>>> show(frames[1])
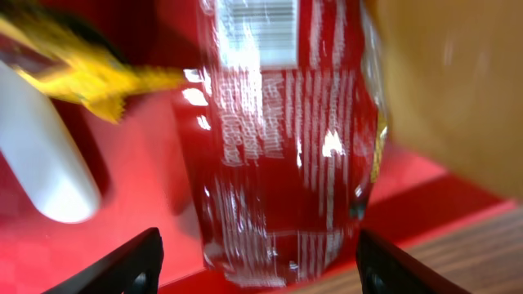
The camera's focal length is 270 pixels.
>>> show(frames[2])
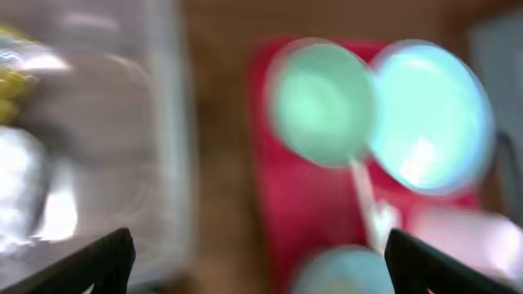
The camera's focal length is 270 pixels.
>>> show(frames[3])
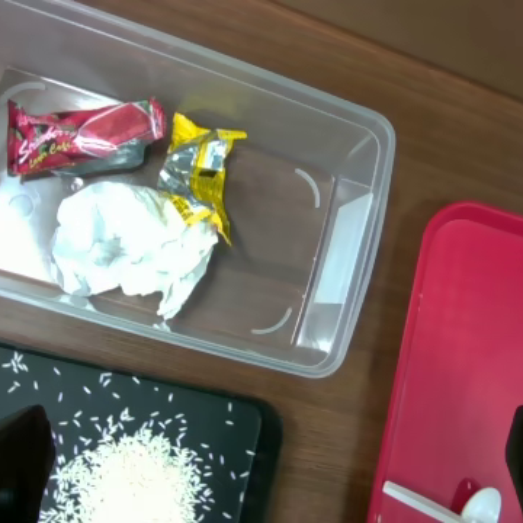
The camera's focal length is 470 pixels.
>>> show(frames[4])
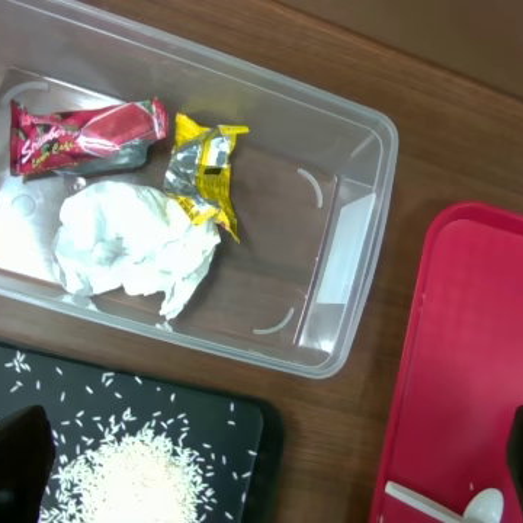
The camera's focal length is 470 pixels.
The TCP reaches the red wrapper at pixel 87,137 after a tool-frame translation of 14.5cm left, 0.3cm up and 28.1cm forward.
